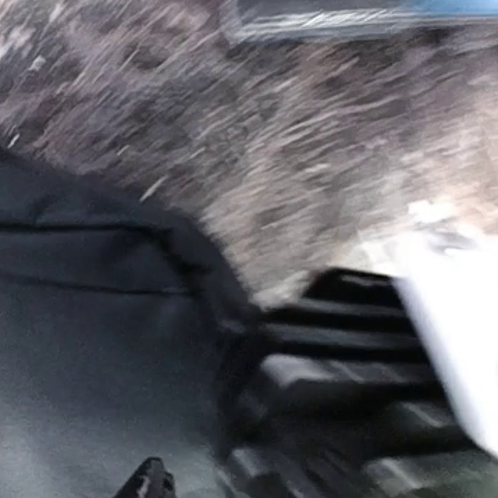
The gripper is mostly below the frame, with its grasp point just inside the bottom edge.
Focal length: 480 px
**remaining end effector advance to the bag at [35, 323]? Reply in plain English.**
Around 92 mm to go.

**what's the side-to-side gap from the fingers to the bag at [35, 323]
Reply in plain English.**
102 mm to the left.

